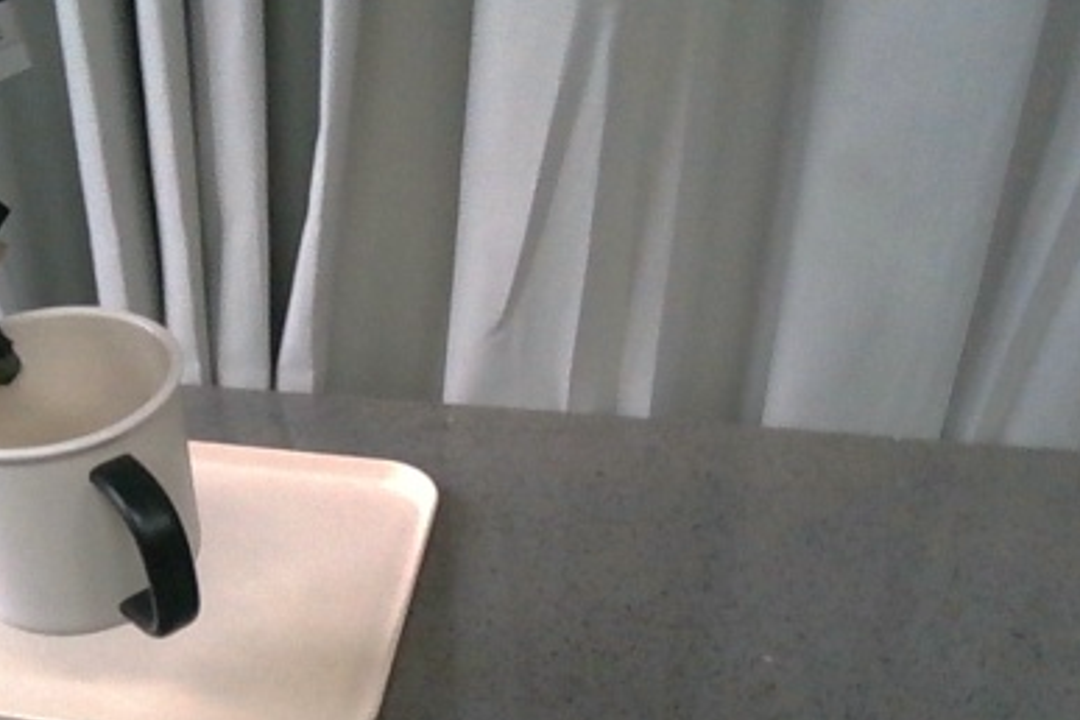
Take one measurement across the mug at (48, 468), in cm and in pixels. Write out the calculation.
True size ≈ 12.2 cm
Edge pixels: (31, 310), (66, 632)
Size in the image = √((66 − 31)² + (632 − 310)²) = 324 px
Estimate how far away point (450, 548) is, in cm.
55.1
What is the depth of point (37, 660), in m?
0.474
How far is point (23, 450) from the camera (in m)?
0.362
